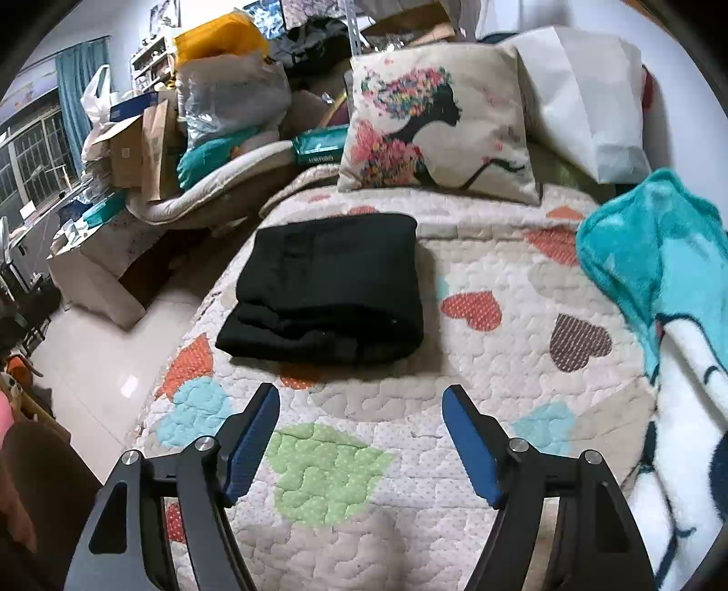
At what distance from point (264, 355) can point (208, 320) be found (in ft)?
0.432

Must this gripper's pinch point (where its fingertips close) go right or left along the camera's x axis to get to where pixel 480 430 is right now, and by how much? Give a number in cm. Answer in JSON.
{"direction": "right", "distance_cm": 3.9}

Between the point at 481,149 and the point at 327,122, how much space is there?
55.7cm

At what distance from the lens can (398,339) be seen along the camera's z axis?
8.59 inches

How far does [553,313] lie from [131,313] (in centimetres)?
135.5

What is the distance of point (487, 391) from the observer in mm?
208

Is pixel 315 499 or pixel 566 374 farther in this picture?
pixel 566 374

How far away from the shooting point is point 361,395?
0.224 m

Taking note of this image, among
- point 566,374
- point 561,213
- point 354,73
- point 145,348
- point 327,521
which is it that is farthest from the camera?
point 145,348

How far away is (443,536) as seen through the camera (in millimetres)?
132

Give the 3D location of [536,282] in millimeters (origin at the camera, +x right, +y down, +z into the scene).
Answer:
(204, -35, 276)

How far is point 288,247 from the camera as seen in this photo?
0.295 m

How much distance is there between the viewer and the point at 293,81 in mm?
765

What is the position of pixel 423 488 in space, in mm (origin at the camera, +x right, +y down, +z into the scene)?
(43, 120, 160)

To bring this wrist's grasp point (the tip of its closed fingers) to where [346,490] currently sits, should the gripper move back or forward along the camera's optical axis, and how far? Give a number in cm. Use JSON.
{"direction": "forward", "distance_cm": 3.7}

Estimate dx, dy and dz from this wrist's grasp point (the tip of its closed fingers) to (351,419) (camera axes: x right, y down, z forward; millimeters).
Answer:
(-7, 47, 79)

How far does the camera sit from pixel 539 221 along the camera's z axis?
1.047 feet

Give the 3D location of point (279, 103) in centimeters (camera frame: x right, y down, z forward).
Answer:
(-25.4, -65.7, 66.8)

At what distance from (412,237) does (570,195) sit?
393mm

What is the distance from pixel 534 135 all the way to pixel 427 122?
278 mm

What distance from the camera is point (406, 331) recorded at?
8.40 inches

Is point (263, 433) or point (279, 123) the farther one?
point (279, 123)

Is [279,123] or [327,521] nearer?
[327,521]

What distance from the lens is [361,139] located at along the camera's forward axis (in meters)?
0.450

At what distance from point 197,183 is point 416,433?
29.20 inches

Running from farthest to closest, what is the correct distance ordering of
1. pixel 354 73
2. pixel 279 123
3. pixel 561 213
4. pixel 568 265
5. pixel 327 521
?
pixel 279 123
pixel 354 73
pixel 561 213
pixel 568 265
pixel 327 521

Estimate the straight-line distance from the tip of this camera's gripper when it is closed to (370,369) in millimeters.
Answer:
113
